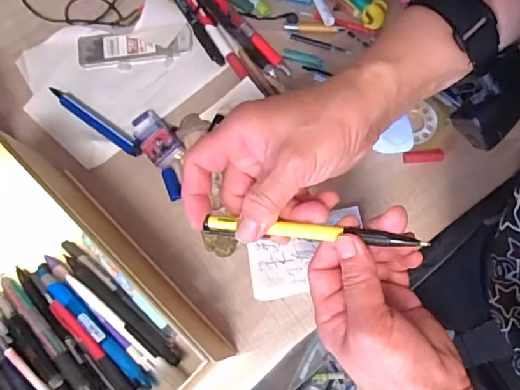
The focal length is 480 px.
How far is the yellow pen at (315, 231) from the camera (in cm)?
29.3
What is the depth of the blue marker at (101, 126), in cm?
46.6
